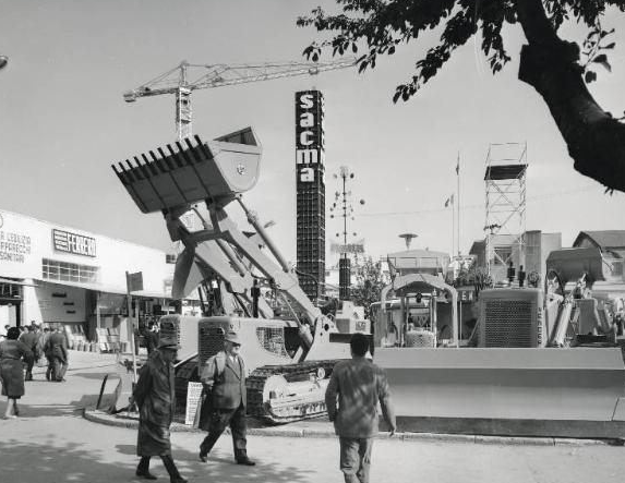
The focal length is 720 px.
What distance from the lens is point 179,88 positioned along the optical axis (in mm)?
79361

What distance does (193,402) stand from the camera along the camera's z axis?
10.3 metres

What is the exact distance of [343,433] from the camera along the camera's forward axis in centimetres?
610

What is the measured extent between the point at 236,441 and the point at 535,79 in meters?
5.73

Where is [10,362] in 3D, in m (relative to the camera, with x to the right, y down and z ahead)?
(-5.29, 2.12, 12.67)

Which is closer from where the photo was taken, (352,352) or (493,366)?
(352,352)

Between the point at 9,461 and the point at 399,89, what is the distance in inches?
258

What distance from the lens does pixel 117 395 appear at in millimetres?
12650

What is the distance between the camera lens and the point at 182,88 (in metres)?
79.1

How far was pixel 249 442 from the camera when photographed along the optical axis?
33.1ft

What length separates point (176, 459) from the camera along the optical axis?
29.3 ft

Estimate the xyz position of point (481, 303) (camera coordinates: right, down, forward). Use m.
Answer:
(2.63, 0.97, 11.25)

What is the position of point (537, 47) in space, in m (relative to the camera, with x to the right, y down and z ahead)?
(1.47, -1.27, 4.71)

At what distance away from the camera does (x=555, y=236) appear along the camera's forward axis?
6070 centimetres

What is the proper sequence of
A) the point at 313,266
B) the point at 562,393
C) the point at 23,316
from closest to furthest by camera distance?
1. the point at 562,393
2. the point at 23,316
3. the point at 313,266

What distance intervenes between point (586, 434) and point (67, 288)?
29681mm

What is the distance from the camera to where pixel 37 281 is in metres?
32.2

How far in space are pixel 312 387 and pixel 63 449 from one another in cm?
397

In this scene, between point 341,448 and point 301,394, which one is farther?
point 301,394

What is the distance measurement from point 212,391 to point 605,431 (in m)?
5.11

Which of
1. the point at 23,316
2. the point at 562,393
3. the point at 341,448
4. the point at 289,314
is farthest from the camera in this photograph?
the point at 23,316

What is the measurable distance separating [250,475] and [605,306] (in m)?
15.1

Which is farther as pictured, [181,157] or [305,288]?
[305,288]
